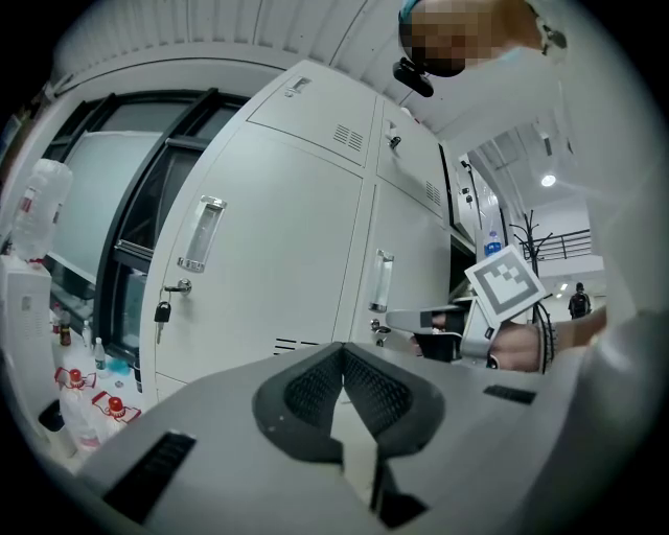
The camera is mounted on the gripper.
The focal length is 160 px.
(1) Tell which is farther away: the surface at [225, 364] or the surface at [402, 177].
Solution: The surface at [402, 177]
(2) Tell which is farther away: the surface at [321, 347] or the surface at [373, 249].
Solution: The surface at [373, 249]
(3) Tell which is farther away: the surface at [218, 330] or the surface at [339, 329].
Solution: The surface at [339, 329]
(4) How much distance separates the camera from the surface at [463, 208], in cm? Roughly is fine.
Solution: About 43 cm
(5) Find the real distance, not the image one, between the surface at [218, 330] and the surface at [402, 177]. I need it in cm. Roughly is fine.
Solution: About 48 cm
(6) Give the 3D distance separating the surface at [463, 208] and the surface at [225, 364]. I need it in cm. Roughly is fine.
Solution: About 72 cm
